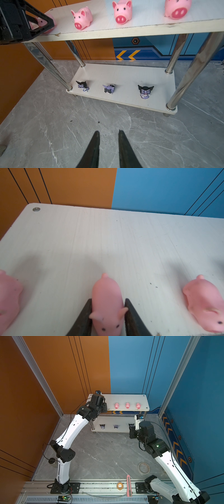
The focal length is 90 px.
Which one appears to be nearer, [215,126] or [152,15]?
[152,15]

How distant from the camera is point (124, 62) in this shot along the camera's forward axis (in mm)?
616

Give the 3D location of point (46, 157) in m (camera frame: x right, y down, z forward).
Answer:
(-0.277, 0.289, 0.396)

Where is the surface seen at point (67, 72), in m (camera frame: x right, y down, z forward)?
(-0.322, -0.080, 0.671)

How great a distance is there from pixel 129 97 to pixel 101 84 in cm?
14.9

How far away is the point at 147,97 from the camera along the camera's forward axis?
374 millimetres

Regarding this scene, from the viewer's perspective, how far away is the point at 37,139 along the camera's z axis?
17.50 inches

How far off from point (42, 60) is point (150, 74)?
44.7cm

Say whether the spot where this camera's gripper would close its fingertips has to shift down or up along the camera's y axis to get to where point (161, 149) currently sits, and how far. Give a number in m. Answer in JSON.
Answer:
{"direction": "down", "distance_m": 0.166}

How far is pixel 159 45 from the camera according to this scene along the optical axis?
0.524 metres

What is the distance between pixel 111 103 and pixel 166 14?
39.0 centimetres

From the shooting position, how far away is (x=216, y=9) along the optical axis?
0.426ft

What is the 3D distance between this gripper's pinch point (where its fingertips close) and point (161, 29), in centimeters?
15.6

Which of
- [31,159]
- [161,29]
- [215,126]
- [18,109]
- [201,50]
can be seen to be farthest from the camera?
[18,109]

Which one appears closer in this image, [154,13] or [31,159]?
[154,13]

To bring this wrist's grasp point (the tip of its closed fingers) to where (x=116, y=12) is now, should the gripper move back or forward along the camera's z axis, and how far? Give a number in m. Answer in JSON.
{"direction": "forward", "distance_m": 0.058}

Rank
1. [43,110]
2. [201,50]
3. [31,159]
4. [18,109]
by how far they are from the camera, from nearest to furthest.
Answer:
[201,50]
[31,159]
[43,110]
[18,109]

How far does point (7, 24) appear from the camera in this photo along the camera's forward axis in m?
0.133

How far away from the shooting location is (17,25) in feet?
0.469

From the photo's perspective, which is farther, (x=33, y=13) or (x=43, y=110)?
(x=43, y=110)

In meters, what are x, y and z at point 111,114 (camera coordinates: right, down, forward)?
(-0.003, 0.132, 0.442)

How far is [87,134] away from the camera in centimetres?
41.4

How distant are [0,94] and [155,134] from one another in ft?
2.834

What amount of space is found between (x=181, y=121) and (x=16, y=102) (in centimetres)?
95.1

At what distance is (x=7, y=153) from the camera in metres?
0.435

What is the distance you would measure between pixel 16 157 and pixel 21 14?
0.569 m

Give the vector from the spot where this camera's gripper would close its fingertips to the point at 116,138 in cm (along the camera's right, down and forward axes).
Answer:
(2.2, 15.7, 28.9)
